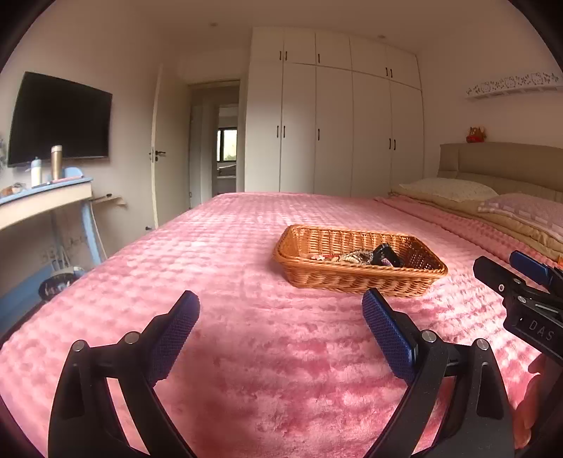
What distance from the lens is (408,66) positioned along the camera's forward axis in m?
1.740

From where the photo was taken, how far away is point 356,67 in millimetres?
1794

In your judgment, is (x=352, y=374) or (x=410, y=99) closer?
(x=352, y=374)

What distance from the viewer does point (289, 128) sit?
2.007 metres

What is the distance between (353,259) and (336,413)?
287 millimetres

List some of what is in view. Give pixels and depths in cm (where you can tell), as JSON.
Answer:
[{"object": "wicker basket", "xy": [355, 278], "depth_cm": 30.4}, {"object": "wall TV", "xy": [60, 120]}, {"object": "desk", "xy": [46, 197]}]

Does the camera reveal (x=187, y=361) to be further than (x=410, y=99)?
No

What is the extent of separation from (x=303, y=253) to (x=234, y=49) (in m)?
3.031

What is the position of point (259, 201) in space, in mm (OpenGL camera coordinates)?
(-118, 168, -1135)

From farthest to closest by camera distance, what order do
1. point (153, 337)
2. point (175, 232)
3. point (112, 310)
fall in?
point (175, 232), point (112, 310), point (153, 337)

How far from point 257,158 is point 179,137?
123.5 cm

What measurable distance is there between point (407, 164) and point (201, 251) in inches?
98.06

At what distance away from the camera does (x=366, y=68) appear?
179.4cm

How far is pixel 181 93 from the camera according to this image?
219.3 cm

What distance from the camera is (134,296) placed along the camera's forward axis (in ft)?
0.875

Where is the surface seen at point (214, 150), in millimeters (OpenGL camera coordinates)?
(-1291, 1597, -3851)

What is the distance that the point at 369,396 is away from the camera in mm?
143

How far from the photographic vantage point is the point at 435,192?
3.648 feet
